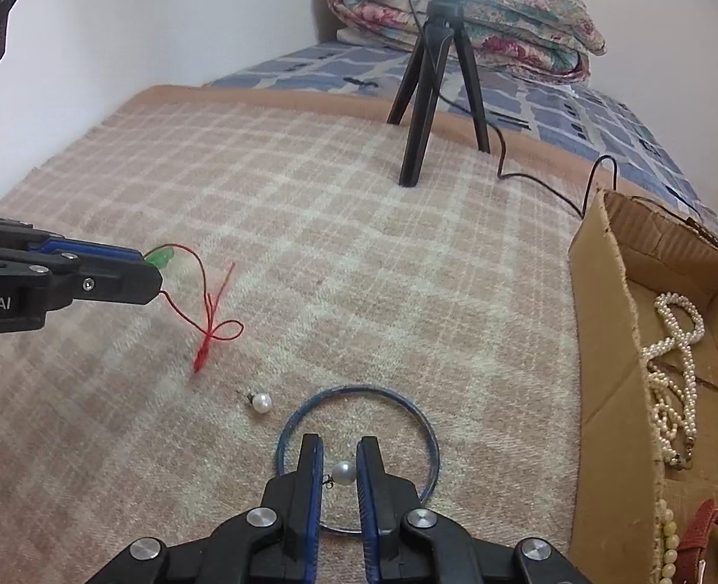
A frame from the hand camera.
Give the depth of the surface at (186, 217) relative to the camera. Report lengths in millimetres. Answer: It's 264 millimetres away.
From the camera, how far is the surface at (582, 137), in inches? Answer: Roughly 21.7 inches.
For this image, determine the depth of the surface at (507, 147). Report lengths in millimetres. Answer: Its depth is about 392 millimetres.
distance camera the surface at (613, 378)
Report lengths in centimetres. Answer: Maybe 13.8 centimetres.
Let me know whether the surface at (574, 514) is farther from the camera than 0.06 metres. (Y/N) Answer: Y
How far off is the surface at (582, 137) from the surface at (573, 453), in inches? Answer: Roughly 24.2 inches.
